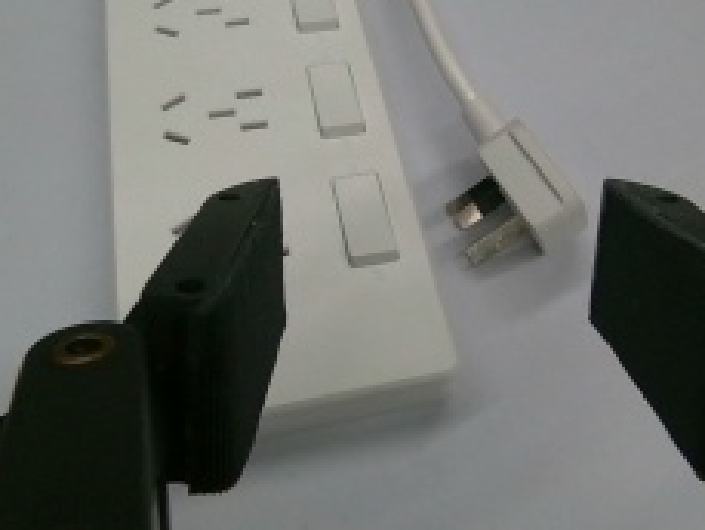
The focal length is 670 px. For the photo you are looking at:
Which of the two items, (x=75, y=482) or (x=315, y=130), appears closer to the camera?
(x=75, y=482)

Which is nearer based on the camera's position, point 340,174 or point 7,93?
point 340,174

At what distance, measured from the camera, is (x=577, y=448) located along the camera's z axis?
0.19m

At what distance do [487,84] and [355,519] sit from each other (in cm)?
15.7

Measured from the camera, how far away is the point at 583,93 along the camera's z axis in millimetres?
243

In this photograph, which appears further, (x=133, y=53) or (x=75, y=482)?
(x=133, y=53)

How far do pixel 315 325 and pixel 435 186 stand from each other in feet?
0.24

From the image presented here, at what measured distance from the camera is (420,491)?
18.4 centimetres

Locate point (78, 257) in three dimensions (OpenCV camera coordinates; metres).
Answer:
(-0.084, -0.003, 0.212)

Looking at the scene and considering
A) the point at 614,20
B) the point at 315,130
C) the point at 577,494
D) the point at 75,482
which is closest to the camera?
the point at 75,482

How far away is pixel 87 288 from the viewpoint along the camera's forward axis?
8.16 inches

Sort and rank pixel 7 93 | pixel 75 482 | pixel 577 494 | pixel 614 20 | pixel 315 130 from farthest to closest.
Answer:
1. pixel 614 20
2. pixel 7 93
3. pixel 315 130
4. pixel 577 494
5. pixel 75 482

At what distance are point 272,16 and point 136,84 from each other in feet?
0.17

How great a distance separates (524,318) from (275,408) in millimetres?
83

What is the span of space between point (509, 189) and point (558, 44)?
98 millimetres

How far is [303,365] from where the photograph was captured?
0.17m

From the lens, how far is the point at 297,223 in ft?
0.62

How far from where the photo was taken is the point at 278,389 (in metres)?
0.17

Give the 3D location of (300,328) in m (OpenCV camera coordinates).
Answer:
(-0.013, 0.016, 0.177)

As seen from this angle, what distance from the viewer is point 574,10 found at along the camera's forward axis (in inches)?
10.31

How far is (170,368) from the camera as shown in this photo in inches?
3.05

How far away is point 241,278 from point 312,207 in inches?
4.31

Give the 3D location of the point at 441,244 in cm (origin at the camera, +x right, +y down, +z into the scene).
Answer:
(2.9, -0.7, 21.6)
